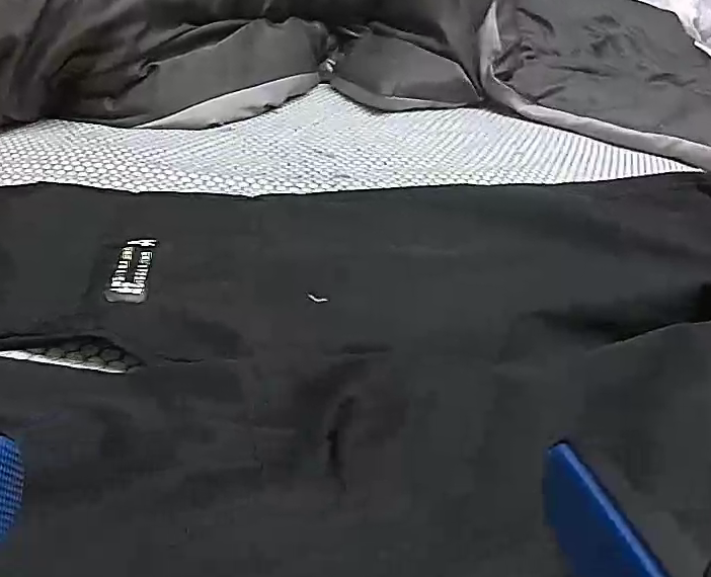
> Does the camera see pixel x=289, y=11 from a shorter distance than pixel x=594, y=509?
No
> How far apart, point to point, are pixel x=42, y=70 and pixel x=588, y=542? Answer in centimeters.
70.1 centimetres
> Pixel x=142, y=40 vs pixel x=588, y=542: how much deeper into the scene is the first? Answer in centimeters.
56.6 centimetres
